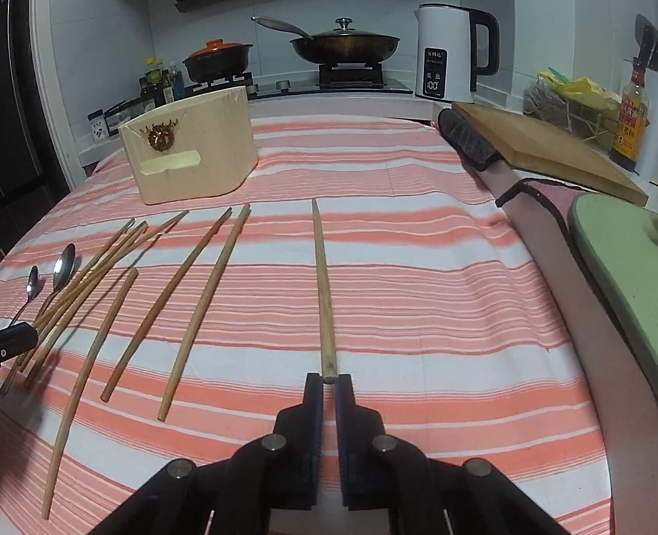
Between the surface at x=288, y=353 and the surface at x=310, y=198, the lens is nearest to the surface at x=288, y=353.
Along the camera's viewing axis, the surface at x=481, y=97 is 0.707 metres out.
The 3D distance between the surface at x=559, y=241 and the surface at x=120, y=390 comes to 0.315 metres.
